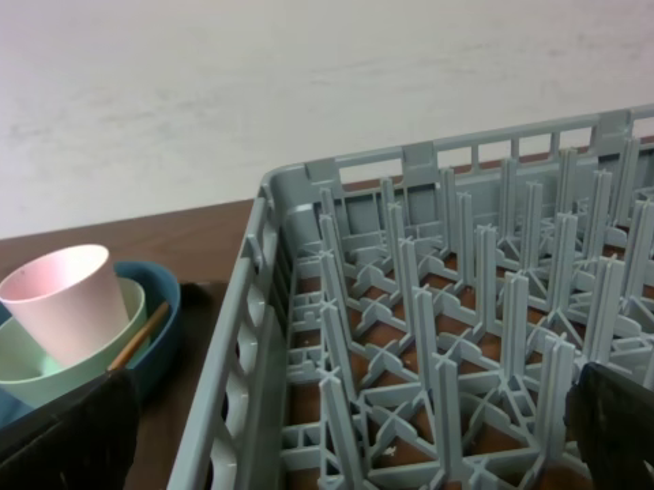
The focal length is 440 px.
- From the tips of the fingers, how far forward along the approach axis is the grey rack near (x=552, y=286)?
- 21.1 cm
- Please report the left/right offset of the pink cup from the gripper.
- 20.0 cm left
- remaining TCP advance to the pink cup?
- 18.8 cm
- How should I move, left or right, to get my gripper in line with the grey rack?
- Right
